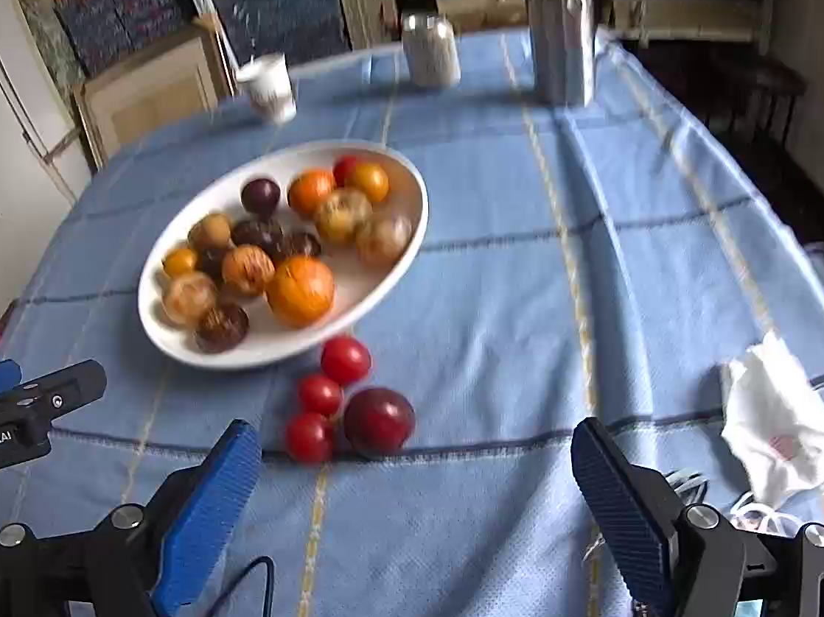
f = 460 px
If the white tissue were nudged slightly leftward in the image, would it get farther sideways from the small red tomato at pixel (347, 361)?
no
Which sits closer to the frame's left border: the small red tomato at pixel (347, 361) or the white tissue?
the small red tomato
